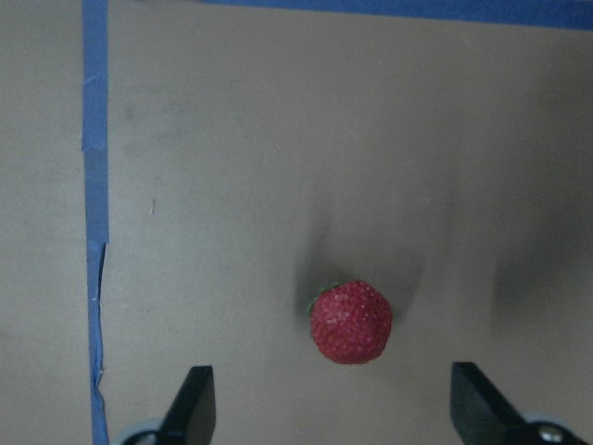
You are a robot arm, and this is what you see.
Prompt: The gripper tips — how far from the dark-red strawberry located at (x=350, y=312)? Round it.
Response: Distance is 3 centimeters.

